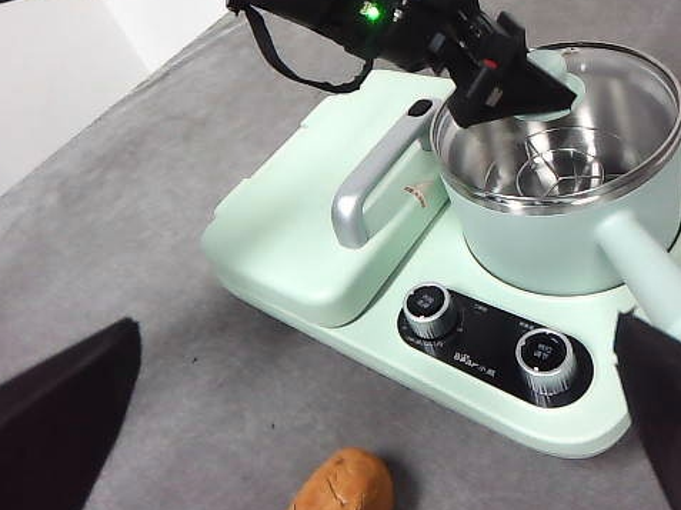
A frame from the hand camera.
Direction to move the gripper sideways, toward the flat green griddle: left.
The gripper is, relative to the small steamer in this image, on the left.
Horizontal side of the orange-brown potato where the fingertips appear: right
In this shot, the vertical image direction of the flat green griddle with respect to the orange-brown potato is up.
the on-screen vertical direction for getting the orange-brown potato to the small steamer is up
